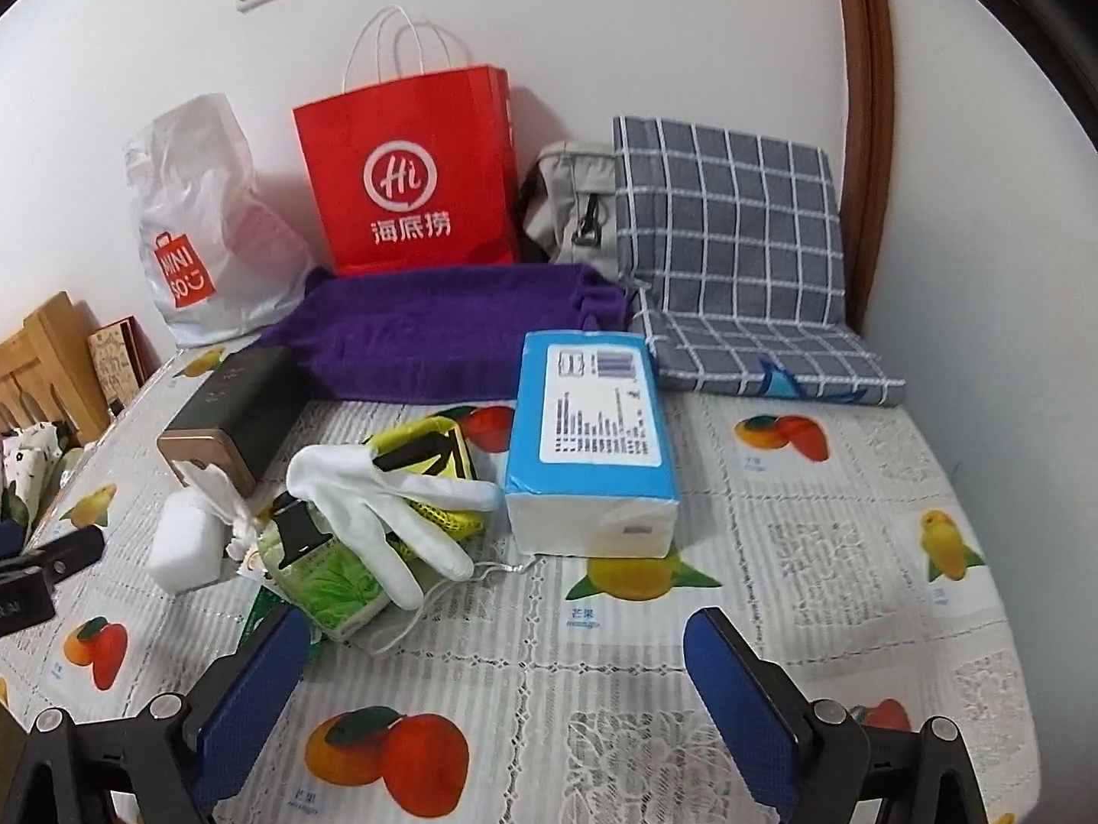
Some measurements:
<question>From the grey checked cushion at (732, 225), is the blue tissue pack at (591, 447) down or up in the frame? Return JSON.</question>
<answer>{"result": "down"}</answer>
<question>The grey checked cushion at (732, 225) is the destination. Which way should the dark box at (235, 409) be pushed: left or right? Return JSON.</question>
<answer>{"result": "right"}</answer>
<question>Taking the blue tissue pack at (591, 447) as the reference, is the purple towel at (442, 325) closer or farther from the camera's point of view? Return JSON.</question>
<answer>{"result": "farther"}</answer>
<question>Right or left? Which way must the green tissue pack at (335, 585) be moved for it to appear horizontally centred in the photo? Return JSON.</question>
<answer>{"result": "right"}</answer>
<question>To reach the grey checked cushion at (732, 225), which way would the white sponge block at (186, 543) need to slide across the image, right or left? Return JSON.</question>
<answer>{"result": "right"}</answer>
